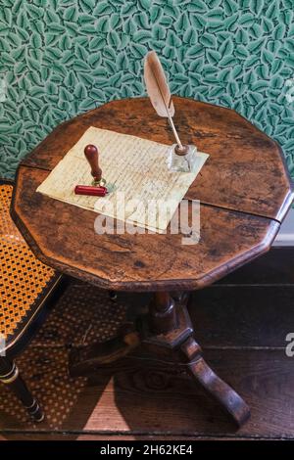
* **the aged paper sheet at <125, 177> distance to camera:** 153 cm
* **depth order the point at <94, 366> vs the quill pen at <160, 91> - farther:** the point at <94, 366>
* **range the aged paper sheet at <125, 177> to the quill pen at <160, 91>:** 19 cm
